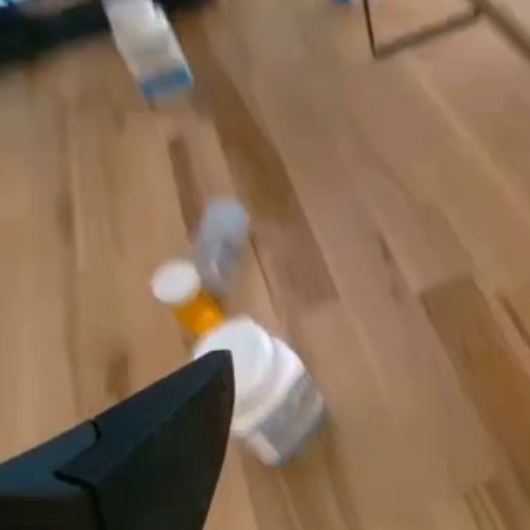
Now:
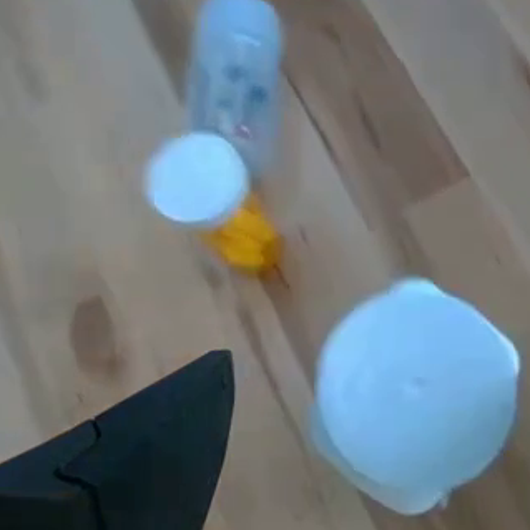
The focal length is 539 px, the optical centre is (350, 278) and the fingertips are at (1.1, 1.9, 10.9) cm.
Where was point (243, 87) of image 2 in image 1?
[226, 251]
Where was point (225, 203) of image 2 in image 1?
[187, 293]
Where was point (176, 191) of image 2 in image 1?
[167, 288]
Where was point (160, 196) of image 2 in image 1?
[157, 290]
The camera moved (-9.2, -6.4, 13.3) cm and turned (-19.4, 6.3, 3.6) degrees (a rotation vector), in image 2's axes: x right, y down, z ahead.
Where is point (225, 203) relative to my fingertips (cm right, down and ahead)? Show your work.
In image 1: (187, 293)
Lens distortion: small
With the camera's turn undone = (187, 293) rotated by (19.4, -6.3, -3.6) degrees = (105, 115)
Parallax in x = 105 - 225 = -120 px
Pixels from centre = 105 - 350 = -245 px
Depth = (focal length × move right - pixels from centre × move ahead) / parallax = (539 × (-9.2) - (-245) × 13.3) / (-120) = (-4958.8 - (-3258.5)) / (-120) = -1700.3 / (-120) = 14.2 cm
Right of the camera = (x - centre x) × depth / focal length = (225 - 350) × 14.2 / 539 = -3.3 cm
Down from the camera = (y - centre y) × depth / focal length = (203 - 278) × 14.2 / 539 = -2.0 cm
Offset = (right, down, depth) - fingertips = (-3.3, -2.0, 14.2) - (1.1, 1.9, 10.9) = (-4.4, -3.9, 3.3) cm
Between the fingers? no
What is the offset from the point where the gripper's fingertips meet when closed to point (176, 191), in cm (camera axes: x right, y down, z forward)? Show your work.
In image 1: (167, 288)
Lens distortion: small
With the camera's turn undone = (167, 288) rotated by (19.4, -6.3, -3.6) degrees = (81, 110)
Parallax in x = 81 - 176 = -95 px
Pixels from centre = 81 - 350 = -269 px
Depth = (focal length × move right - pixels from centre × move ahead) / parallax = (539 × (-9.2) - (-269) × 13.3) / (-95) = (-4958.8 - (-3577.7)) / (-95) = -1381.1 / (-95) = 14.5 cm
Right of the camera = (x - centre x) × depth / focal length = (176 - 350) × 14.5 / 539 = -4.7 cm
Down from the camera = (y - centre y) × depth / focal length = (191 - 278) × 14.5 / 539 = -2.3 cm
Offset = (right, down, depth) - fingertips = (-4.7, -2.3, 14.5) - (1.1, 1.9, 10.9) = (-5.8, -4.2, 3.6) cm
Between the fingers? no
